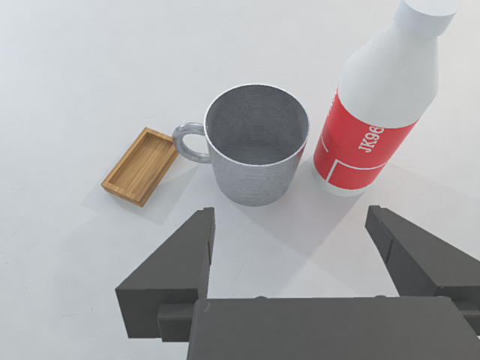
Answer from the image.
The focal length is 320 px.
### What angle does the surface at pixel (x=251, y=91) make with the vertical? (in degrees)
1

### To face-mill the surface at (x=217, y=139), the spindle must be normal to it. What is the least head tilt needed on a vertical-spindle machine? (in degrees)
87

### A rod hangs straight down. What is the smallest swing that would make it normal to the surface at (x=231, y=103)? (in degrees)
88

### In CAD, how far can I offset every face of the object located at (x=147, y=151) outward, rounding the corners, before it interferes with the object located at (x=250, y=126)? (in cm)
1.9

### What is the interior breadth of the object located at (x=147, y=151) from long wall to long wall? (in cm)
3.4

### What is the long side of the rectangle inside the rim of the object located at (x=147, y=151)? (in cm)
6.7

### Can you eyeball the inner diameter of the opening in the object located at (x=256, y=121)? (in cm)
8.4

